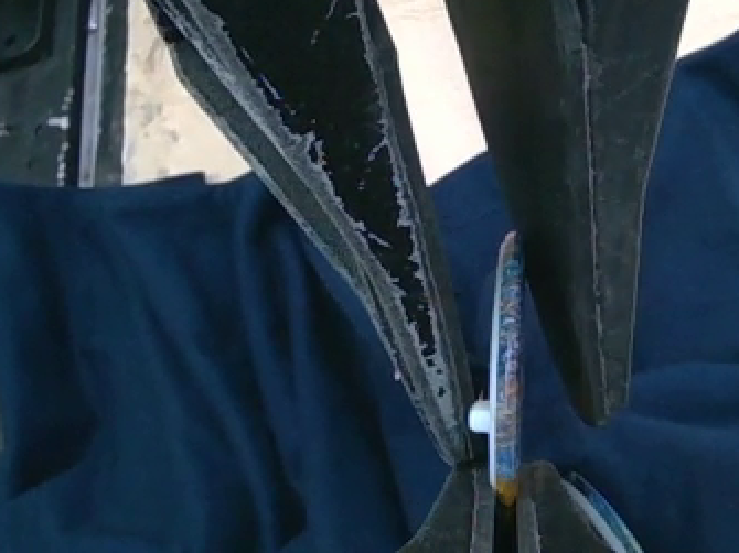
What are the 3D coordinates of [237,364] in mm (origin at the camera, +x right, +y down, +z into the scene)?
(-41, 28, 322)

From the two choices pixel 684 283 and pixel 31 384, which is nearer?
pixel 684 283

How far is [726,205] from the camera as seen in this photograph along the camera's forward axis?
0.292 metres

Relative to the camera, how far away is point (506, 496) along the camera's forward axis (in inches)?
5.13

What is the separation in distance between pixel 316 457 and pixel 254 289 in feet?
0.214

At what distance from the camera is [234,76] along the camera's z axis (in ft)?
0.324

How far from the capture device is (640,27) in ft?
0.349

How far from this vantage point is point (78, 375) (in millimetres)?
366

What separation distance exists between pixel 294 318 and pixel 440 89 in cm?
10.9

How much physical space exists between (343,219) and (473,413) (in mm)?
44

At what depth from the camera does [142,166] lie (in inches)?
15.97

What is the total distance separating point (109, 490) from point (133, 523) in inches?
0.76

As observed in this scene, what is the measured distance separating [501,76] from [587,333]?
0.128ft

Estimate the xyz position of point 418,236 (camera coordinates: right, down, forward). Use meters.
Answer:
(0.006, -0.005, 0.116)

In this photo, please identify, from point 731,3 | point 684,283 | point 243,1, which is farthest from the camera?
point 731,3

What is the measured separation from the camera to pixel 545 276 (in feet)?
0.473

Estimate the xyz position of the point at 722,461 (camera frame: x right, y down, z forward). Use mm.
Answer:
(94, 49, 246)

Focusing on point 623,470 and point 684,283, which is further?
point 684,283

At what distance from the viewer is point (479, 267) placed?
0.314m

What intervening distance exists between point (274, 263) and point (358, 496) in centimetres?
8.8

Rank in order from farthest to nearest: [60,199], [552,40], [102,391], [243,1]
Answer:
[60,199] → [102,391] → [552,40] → [243,1]

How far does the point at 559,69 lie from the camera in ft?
0.372

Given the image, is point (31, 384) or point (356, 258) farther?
point (31, 384)
